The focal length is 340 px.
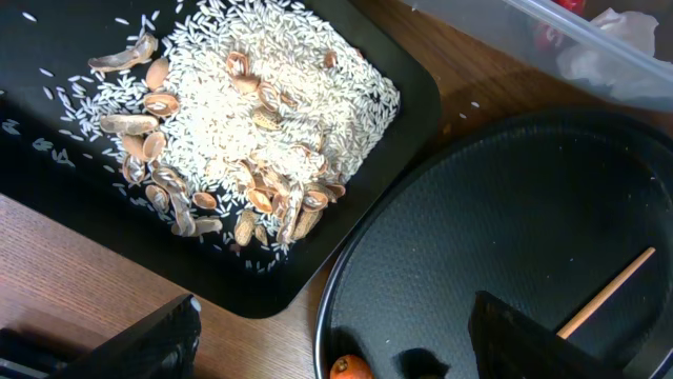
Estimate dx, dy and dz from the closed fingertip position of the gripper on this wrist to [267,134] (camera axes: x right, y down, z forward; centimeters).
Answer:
(-4.2, -6.8, 11.5)

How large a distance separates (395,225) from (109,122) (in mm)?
202

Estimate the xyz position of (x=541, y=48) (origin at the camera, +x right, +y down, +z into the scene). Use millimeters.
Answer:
(139, -96, 230)

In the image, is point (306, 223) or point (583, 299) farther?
point (583, 299)

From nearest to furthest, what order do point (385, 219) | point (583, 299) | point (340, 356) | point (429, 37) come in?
point (429, 37) < point (385, 219) < point (340, 356) < point (583, 299)

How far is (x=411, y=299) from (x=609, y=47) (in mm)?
213

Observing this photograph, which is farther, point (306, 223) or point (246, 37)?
point (306, 223)

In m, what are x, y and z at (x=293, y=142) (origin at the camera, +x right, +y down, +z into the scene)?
(-0.027, -0.030, 0.215)

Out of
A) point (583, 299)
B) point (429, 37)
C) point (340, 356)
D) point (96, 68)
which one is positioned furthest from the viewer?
point (583, 299)

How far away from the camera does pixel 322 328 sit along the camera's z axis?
0.883 ft

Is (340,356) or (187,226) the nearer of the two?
(187,226)

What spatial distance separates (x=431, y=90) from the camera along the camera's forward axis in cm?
19.2

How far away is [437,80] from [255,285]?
0.19 meters

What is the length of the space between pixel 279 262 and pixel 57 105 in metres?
0.17

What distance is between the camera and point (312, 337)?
282mm

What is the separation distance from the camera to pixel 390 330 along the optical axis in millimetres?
290

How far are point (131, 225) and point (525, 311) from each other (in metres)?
0.33

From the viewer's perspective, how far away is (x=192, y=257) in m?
0.23

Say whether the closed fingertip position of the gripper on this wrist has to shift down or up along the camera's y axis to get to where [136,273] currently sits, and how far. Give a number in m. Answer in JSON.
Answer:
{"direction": "down", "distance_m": 0.025}

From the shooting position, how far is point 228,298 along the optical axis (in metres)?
0.22

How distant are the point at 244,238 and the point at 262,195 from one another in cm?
3.5

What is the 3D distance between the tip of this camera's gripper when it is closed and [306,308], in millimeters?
189

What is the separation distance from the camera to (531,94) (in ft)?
0.81

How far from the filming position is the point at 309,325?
279mm

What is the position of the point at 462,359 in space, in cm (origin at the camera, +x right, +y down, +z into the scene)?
(11.6, 15.6, 31.4)

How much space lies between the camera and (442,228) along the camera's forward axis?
0.879 ft

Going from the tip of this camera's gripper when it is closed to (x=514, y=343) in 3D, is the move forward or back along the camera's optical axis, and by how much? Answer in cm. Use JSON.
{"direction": "back", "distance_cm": 2.2}
